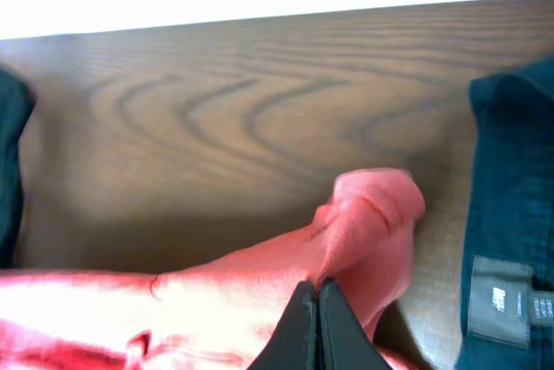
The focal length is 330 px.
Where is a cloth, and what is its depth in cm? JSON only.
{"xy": [11, 98], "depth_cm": 51.9}
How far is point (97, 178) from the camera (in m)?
0.410
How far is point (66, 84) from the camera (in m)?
0.470
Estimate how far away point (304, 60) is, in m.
0.296
